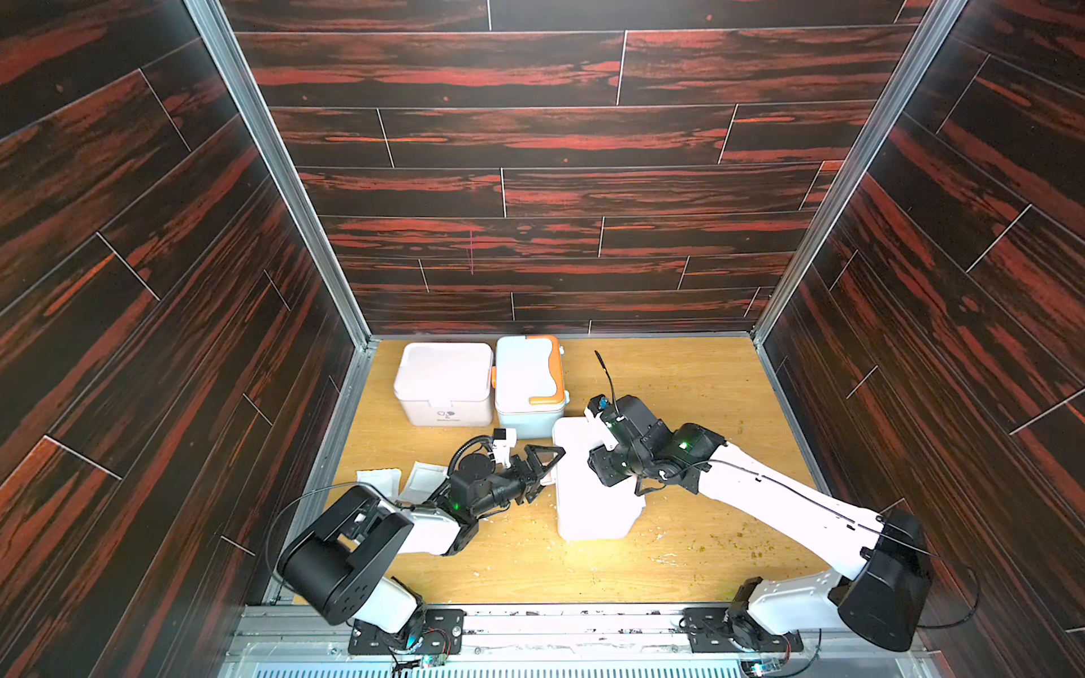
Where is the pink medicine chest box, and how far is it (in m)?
(437, 385), 0.931 m
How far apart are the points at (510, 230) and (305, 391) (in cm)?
61.4
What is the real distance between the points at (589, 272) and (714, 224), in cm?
30.9
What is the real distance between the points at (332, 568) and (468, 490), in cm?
24.2
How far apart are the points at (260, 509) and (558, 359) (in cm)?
69.0
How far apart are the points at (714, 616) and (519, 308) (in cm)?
84.8
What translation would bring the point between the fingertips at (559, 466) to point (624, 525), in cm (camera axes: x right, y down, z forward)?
12.7, 11.4, -1.4
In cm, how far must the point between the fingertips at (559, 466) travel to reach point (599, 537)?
17.8
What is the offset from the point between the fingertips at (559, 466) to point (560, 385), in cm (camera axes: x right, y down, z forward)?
0.5, -16.0, 9.2
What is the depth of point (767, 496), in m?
0.48
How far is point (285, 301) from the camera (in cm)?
89.3
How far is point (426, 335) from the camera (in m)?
1.26
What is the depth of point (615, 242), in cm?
99.3
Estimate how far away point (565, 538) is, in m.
0.85
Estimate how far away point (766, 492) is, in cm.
48.0
